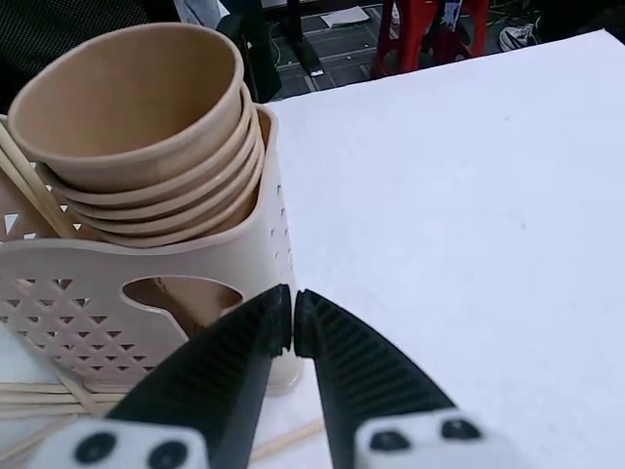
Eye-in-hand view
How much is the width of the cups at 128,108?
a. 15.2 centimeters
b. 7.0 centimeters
b. 7.0 centimeters
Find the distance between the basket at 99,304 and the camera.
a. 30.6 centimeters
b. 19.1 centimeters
b. 19.1 centimeters
